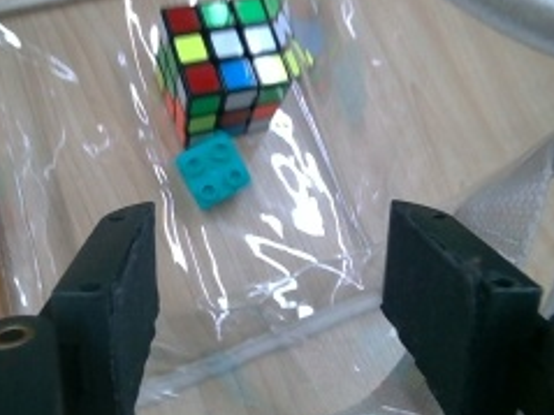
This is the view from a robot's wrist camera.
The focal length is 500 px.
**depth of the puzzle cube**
Maybe 9.8 in.

